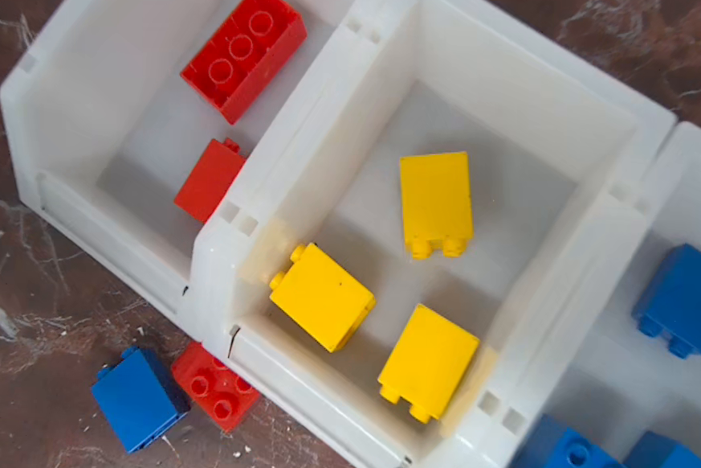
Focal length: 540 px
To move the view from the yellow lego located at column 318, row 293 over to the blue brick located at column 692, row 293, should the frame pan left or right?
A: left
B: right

B

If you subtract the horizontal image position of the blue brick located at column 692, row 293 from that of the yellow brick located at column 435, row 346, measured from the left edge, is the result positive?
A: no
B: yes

A

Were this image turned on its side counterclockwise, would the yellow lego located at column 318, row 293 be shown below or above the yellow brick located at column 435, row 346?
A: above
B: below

B

